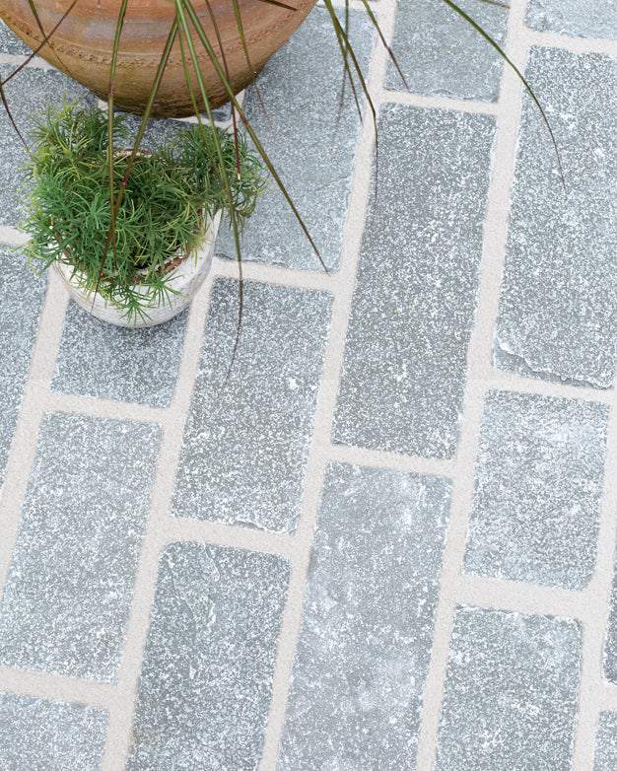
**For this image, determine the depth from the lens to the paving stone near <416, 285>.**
The distance from the camera to the paving stone near <416, 285> is 1.42 m.

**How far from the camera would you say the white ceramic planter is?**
The camera's distance to the white ceramic planter comes out to 1.29 m.

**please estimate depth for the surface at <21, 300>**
The distance from the camera to the surface at <21, 300> is 1.41 m.

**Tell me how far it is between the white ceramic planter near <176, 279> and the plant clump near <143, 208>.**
The 3D distance between the white ceramic planter near <176, 279> and the plant clump near <143, 208> comes to 0.10 m.

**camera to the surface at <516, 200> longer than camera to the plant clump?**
yes

